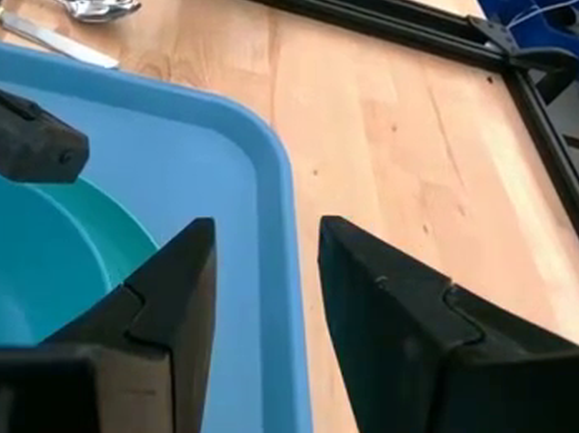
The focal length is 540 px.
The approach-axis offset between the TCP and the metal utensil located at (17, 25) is 0.35m.
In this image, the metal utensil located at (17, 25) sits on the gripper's left.
